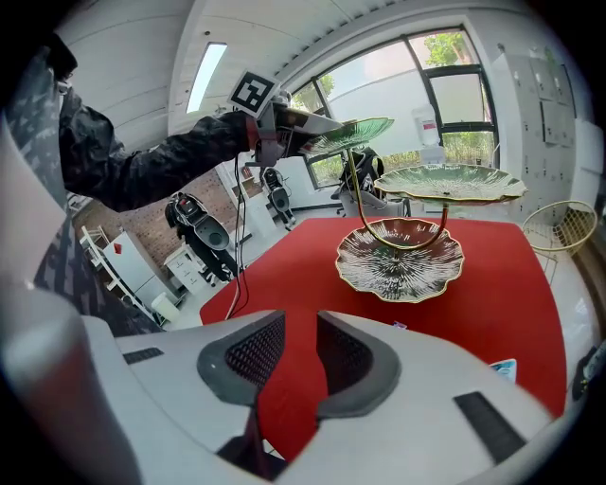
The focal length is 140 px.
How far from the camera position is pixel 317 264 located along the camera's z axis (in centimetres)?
38.9

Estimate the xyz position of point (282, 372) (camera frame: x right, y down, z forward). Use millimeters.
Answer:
(-31, 214, 181)

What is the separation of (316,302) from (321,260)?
0.140 metres

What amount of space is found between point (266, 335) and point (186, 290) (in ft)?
10.888

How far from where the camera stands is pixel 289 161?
3117mm

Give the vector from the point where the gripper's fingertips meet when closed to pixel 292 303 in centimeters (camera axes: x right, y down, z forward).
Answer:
(-1.5, 8.8, 19.8)

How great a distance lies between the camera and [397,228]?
32.4 centimetres

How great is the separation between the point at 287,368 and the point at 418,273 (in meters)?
0.278

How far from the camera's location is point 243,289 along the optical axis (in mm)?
410

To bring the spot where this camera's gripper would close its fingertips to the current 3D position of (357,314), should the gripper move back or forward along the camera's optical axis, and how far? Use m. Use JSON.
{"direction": "forward", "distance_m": 0.122}

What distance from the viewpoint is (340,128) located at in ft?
0.493

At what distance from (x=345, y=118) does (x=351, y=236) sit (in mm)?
2897

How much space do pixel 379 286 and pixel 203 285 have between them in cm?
289.5

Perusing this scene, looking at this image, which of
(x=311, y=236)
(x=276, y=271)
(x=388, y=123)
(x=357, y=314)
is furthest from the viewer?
(x=311, y=236)

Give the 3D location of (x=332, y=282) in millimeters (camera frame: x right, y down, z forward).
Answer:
(71, 96, 314)

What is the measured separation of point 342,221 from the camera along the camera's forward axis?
0.555m

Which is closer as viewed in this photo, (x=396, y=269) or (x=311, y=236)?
(x=396, y=269)

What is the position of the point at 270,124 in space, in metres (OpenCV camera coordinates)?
(-0.046, -0.171, 0.175)

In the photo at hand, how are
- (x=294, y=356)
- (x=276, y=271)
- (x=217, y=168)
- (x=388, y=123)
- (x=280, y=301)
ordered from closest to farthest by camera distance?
(x=388, y=123), (x=294, y=356), (x=280, y=301), (x=276, y=271), (x=217, y=168)

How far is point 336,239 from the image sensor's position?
463mm

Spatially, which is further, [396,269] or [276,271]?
[276,271]

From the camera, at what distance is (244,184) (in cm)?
317.3

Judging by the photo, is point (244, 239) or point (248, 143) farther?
point (244, 239)

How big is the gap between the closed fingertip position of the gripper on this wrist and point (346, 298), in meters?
0.196

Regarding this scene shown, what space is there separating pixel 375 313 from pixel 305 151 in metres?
0.319

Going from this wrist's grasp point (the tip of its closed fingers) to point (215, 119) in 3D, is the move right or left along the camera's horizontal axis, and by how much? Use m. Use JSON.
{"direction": "left", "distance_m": 0.135}

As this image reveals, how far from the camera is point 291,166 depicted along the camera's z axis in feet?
10.398
